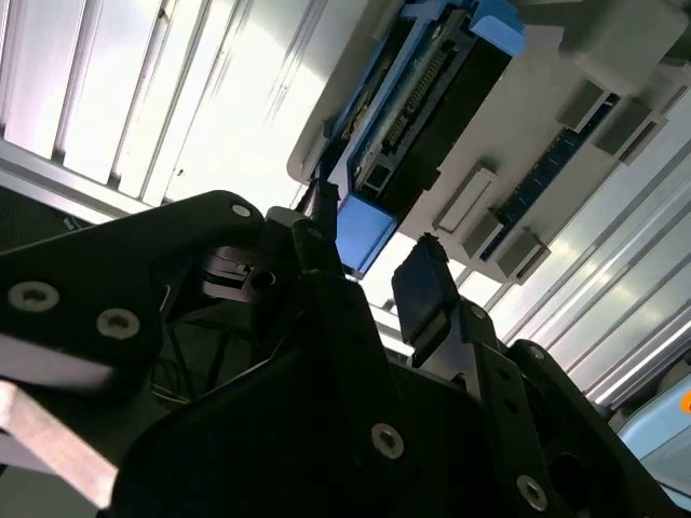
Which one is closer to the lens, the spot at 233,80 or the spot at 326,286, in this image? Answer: The spot at 326,286
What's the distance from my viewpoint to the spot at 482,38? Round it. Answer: Around 5 inches
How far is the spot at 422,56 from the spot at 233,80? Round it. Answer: Around 7 inches
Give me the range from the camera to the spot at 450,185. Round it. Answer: Around 12 inches
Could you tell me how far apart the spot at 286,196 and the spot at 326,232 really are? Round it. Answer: Around 8 inches
